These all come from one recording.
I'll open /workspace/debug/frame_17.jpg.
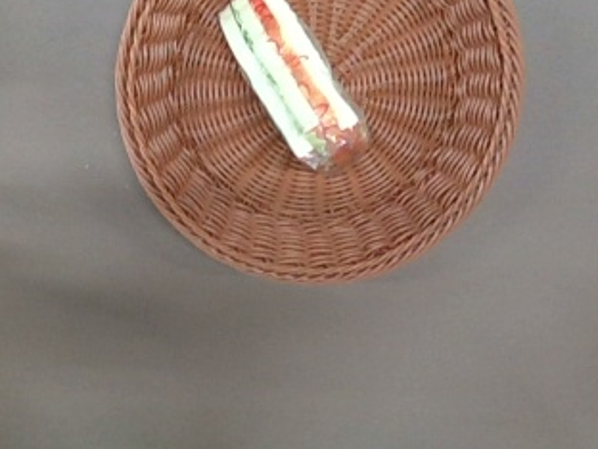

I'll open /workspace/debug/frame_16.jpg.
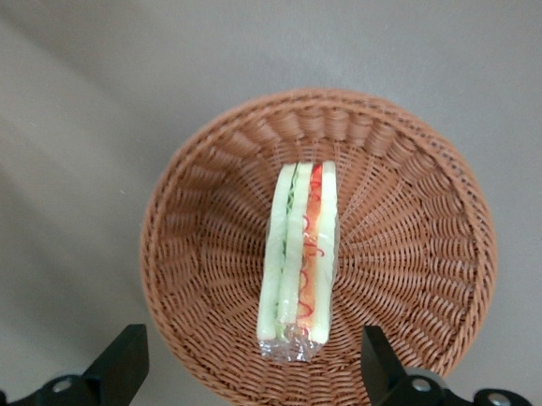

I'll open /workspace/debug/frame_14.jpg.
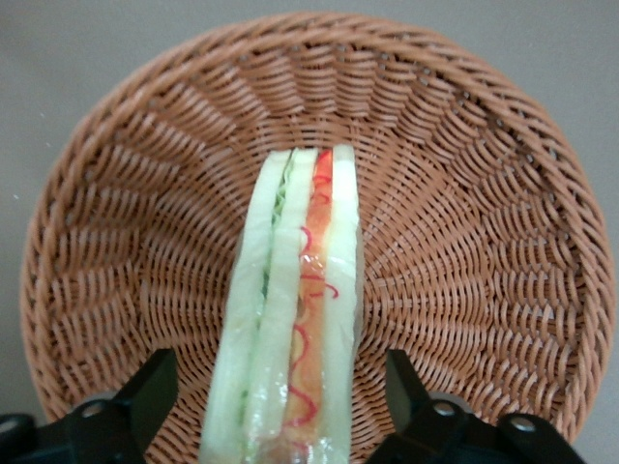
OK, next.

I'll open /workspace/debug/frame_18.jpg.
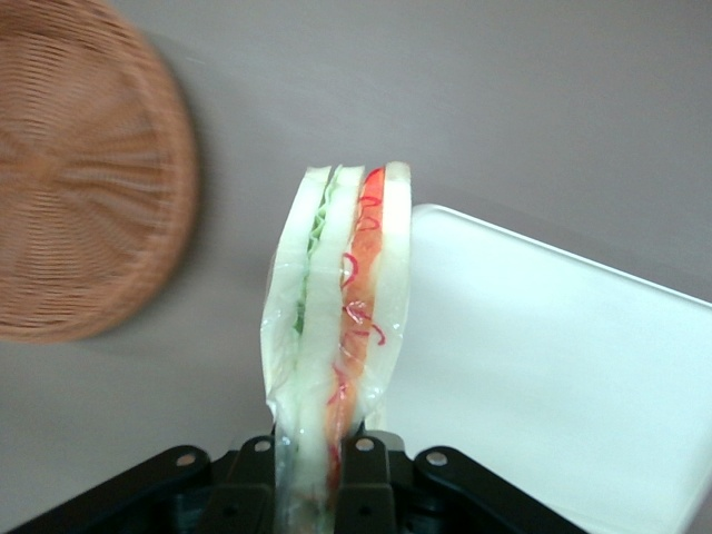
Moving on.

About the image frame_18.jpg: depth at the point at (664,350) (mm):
404
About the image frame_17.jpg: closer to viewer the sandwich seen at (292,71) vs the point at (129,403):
sandwich seen at (292,71)
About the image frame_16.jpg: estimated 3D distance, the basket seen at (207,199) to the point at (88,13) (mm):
197
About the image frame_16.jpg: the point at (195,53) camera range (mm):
332
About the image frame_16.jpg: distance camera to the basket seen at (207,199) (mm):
334
